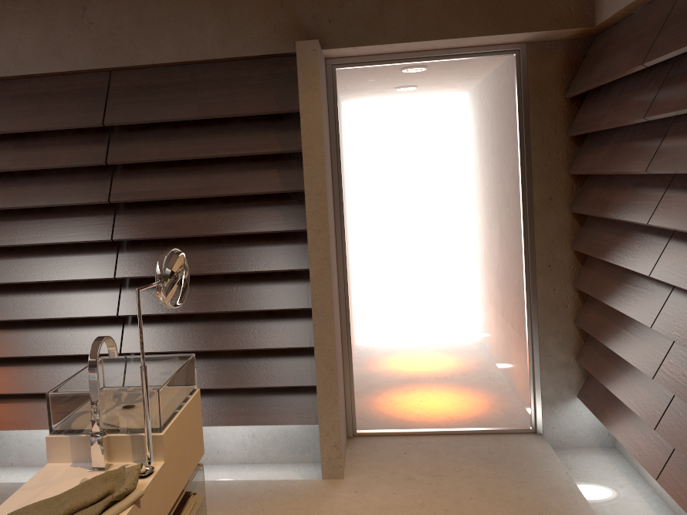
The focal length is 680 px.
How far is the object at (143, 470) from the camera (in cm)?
187.2
